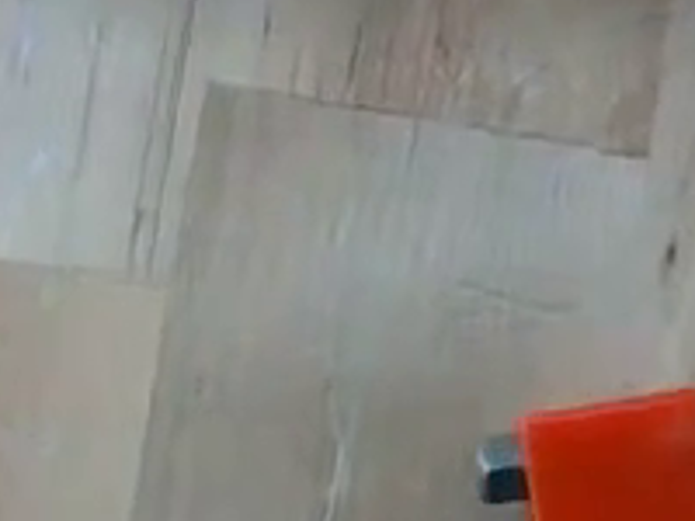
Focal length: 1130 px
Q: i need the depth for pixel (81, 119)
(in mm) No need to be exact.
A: 108
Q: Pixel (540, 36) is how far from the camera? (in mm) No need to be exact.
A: 105
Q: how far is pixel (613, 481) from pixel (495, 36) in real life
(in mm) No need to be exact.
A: 42
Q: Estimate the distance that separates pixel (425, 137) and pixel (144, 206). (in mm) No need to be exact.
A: 26
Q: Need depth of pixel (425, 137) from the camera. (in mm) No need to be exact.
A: 104
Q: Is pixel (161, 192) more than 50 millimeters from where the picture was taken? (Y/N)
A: Y.
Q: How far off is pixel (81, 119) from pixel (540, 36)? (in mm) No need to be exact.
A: 42
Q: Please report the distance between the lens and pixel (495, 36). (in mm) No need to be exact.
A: 105
